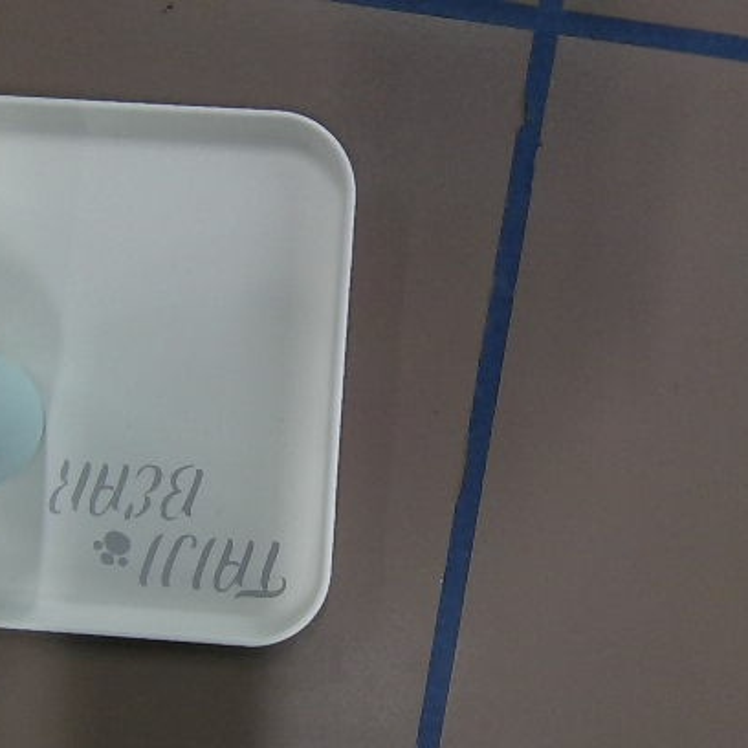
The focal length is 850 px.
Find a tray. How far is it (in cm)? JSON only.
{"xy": [151, 255], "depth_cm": 36.0}
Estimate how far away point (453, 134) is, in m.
0.356
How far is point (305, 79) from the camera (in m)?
0.356
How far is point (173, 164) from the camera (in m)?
0.358
